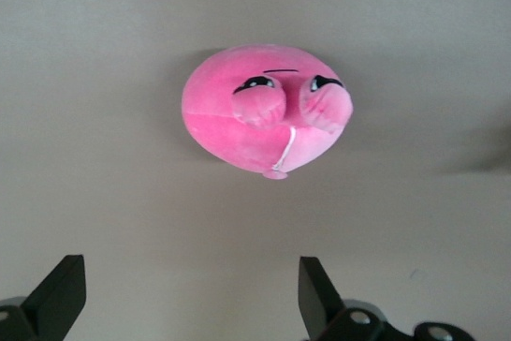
State the distance between the gripper fingertips and the pink toy. Answer: 17.2 cm in a straight line.
